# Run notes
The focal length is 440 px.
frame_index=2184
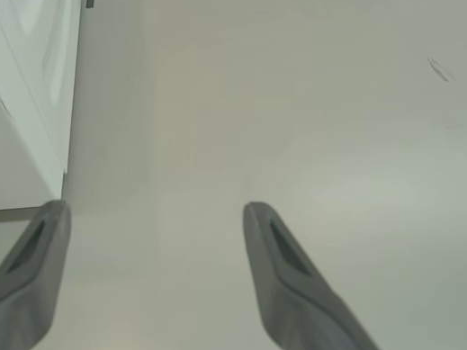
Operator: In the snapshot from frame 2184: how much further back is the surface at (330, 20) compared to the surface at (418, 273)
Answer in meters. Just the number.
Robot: 0.188
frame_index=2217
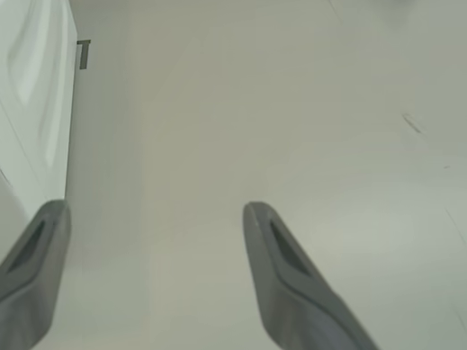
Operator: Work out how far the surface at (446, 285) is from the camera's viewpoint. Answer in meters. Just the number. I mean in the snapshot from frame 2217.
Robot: 0.477
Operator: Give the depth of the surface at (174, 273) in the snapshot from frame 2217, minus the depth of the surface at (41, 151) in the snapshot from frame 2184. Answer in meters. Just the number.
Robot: 0.099
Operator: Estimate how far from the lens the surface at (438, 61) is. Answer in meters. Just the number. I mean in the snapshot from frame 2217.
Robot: 0.697
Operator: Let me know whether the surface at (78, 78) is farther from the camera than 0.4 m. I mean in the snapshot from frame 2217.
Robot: Yes
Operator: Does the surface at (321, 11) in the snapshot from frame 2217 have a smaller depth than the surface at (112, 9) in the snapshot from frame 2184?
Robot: No
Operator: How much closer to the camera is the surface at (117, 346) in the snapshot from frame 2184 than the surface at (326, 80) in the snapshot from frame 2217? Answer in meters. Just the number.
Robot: 0.291
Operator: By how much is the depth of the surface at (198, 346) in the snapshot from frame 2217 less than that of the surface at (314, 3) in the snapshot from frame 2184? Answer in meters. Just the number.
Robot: 0.228
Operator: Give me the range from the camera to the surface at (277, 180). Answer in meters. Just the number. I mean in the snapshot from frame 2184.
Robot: 0.476
